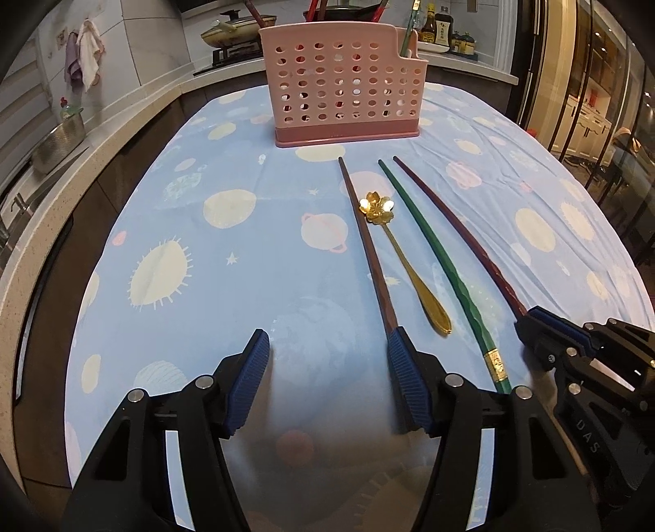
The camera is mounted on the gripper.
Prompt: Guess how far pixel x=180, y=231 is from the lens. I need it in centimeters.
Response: About 19.5cm

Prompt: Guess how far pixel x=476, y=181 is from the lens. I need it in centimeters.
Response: About 22.2cm

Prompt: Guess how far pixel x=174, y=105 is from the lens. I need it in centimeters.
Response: About 56.7cm

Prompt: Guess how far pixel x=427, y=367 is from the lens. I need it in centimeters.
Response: About 8.4cm

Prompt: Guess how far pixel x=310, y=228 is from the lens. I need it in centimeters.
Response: About 18.8cm

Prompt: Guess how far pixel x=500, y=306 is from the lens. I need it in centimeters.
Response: About 14.1cm

